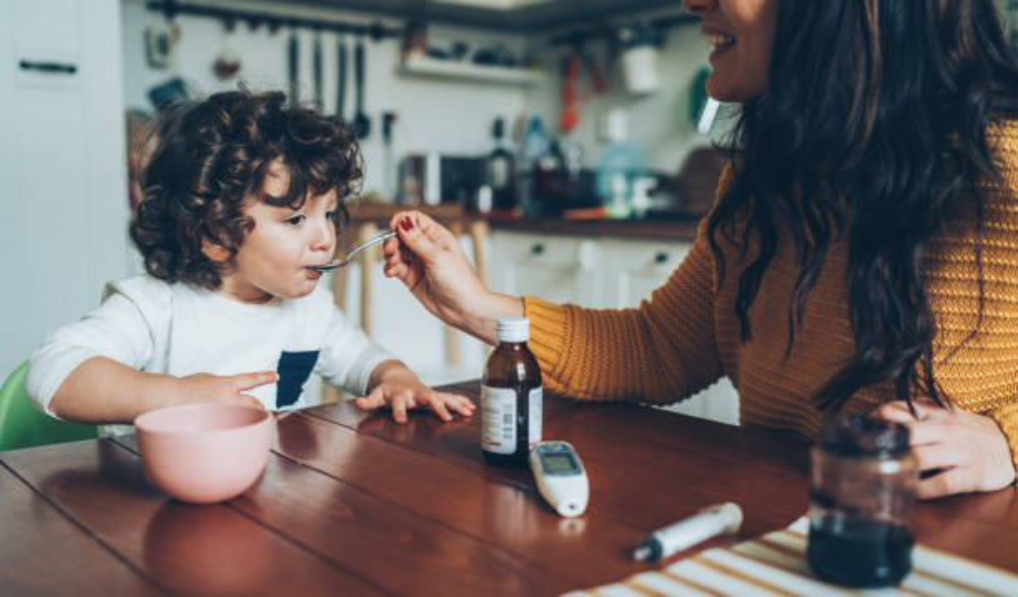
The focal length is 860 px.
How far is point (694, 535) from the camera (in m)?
0.665
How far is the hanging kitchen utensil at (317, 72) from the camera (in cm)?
340.0
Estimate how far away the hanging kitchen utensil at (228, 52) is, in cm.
318.8
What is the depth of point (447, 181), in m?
3.693
